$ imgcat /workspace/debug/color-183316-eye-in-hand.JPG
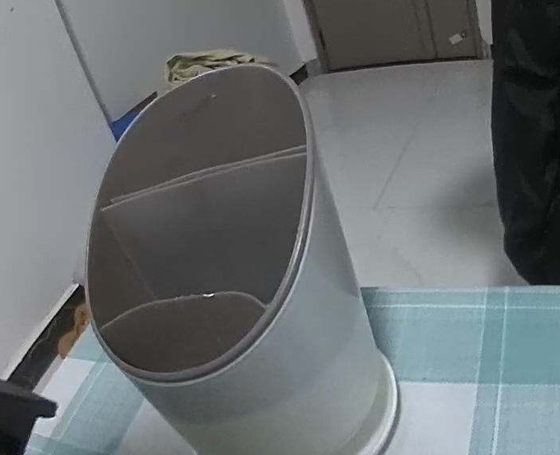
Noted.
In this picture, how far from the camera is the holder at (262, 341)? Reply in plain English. The scene depth at the holder at (262, 341) is 159 millimetres.
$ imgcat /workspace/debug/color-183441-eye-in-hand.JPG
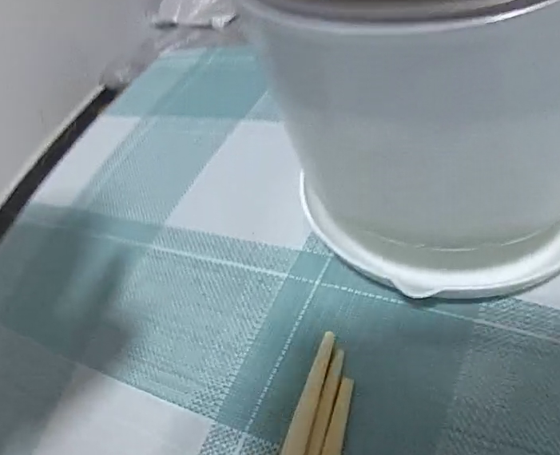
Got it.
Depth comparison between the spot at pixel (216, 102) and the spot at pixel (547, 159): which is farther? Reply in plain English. As for the spot at pixel (216, 102) and the spot at pixel (547, 159), the farther away is the spot at pixel (216, 102).
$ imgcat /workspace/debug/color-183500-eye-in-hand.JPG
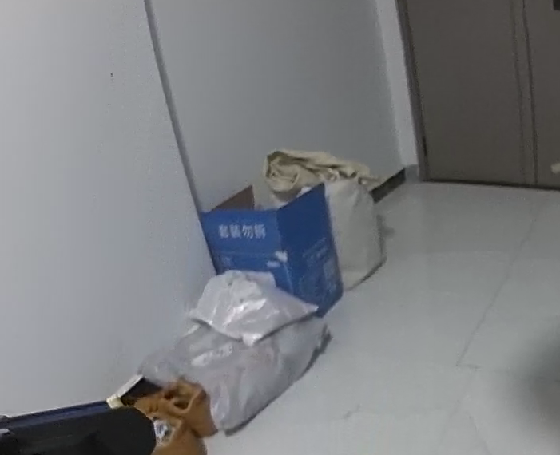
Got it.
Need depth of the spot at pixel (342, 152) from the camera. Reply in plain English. Along the camera's viewing axis, the spot at pixel (342, 152) is 2090 millimetres out.
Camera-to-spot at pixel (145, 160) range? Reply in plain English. The estimated depth of the spot at pixel (145, 160) from the camera is 1294 millimetres.
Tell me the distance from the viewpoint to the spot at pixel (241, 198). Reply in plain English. From the lens, the spot at pixel (241, 198) is about 1563 millimetres away.
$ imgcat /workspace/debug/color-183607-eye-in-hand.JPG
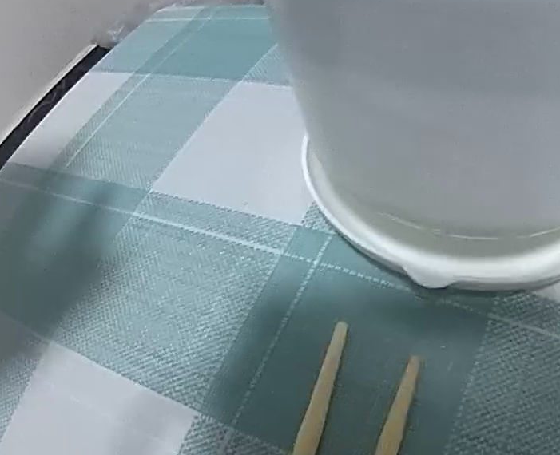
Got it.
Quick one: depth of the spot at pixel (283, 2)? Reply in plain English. Along the camera's viewing axis, the spot at pixel (283, 2) is 96 millimetres out.
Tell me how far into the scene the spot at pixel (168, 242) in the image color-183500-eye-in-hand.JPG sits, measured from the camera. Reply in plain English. The spot at pixel (168, 242) in the image color-183500-eye-in-hand.JPG is at a depth of 1363 millimetres.
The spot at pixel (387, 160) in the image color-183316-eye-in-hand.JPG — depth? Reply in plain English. From where the picture was taken, the spot at pixel (387, 160) in the image color-183316-eye-in-hand.JPG is about 1486 millimetres away.
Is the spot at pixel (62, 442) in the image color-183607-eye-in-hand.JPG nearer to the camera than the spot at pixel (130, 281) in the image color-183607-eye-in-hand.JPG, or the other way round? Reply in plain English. In the depth comparison of the spot at pixel (130, 281) in the image color-183607-eye-in-hand.JPG and the spot at pixel (62, 442) in the image color-183607-eye-in-hand.JPG, the closer one is the spot at pixel (62, 442) in the image color-183607-eye-in-hand.JPG.
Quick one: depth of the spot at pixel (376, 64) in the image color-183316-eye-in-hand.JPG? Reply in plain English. Along the camera's viewing axis, the spot at pixel (376, 64) in the image color-183316-eye-in-hand.JPG is 2509 millimetres out.
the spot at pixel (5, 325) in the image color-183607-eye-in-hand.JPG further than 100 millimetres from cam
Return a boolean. true
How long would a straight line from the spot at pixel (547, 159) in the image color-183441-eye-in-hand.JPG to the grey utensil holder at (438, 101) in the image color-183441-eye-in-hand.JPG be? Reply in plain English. The 3D distance between the spot at pixel (547, 159) in the image color-183441-eye-in-hand.JPG and the grey utensil holder at (438, 101) in the image color-183441-eye-in-hand.JPG comes to 36 millimetres.
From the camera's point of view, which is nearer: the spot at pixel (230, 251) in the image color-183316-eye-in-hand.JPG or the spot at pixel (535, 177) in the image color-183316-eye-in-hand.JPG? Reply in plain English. When the spot at pixel (230, 251) in the image color-183316-eye-in-hand.JPG and the spot at pixel (535, 177) in the image color-183316-eye-in-hand.JPG are compared by distance to the camera, the closer is the spot at pixel (230, 251) in the image color-183316-eye-in-hand.JPG.
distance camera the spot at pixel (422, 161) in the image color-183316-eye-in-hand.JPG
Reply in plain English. Relative to the camera, the spot at pixel (422, 161) in the image color-183316-eye-in-hand.JPG sits at a depth of 1409 millimetres.
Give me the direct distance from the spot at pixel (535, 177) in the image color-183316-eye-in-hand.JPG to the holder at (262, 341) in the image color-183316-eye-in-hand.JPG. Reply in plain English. Measured point to point, the spot at pixel (535, 177) in the image color-183316-eye-in-hand.JPG and the holder at (262, 341) in the image color-183316-eye-in-hand.JPG are 322 millimetres apart.
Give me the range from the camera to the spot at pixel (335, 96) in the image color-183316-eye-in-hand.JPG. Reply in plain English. The range from the camera to the spot at pixel (335, 96) in the image color-183316-eye-in-hand.JPG is 2192 millimetres.
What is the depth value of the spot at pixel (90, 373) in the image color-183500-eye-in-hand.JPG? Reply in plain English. From where the picture was taken, the spot at pixel (90, 373) in the image color-183500-eye-in-hand.JPG is about 1150 millimetres away.
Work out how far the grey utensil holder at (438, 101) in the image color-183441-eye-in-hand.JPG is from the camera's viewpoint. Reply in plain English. The grey utensil holder at (438, 101) in the image color-183441-eye-in-hand.JPG sits 98 millimetres from the camera.
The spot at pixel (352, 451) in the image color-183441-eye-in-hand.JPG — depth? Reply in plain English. The spot at pixel (352, 451) in the image color-183441-eye-in-hand.JPG has a depth from the camera of 132 millimetres.
